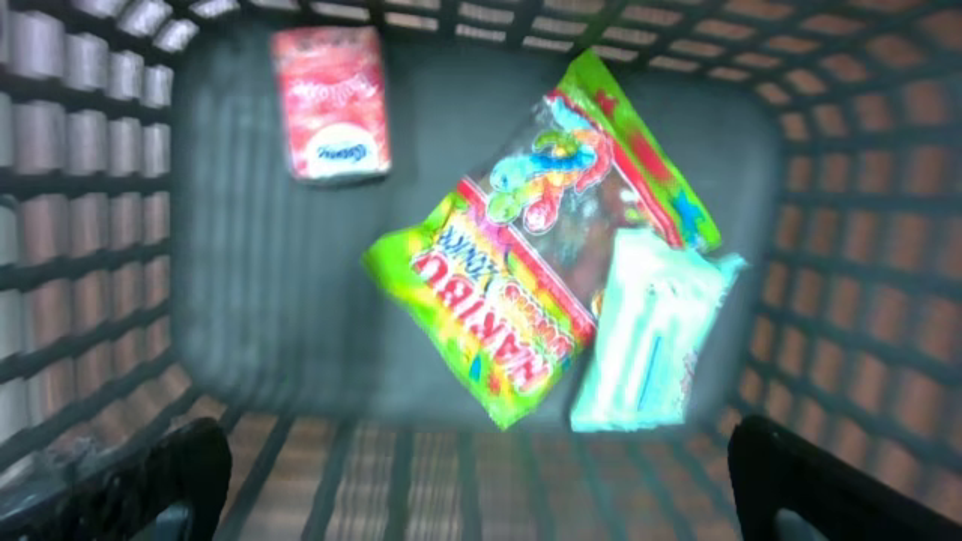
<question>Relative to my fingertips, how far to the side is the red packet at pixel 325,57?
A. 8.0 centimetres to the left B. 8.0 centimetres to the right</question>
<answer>A.</answer>
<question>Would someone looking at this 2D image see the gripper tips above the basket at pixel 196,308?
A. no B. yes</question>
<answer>A.</answer>
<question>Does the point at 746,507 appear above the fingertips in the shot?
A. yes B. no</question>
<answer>B.</answer>
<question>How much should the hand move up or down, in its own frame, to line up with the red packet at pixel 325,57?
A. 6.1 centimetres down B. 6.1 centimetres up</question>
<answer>B.</answer>
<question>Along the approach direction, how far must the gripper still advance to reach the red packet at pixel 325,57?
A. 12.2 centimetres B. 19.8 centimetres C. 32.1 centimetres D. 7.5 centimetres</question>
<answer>B.</answer>
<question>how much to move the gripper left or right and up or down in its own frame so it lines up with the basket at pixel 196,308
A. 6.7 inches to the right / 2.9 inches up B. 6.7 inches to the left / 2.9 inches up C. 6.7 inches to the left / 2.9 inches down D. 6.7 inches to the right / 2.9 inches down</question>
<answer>C.</answer>
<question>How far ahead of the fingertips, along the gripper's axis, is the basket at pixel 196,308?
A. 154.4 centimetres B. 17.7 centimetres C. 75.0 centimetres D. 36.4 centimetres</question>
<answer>B.</answer>
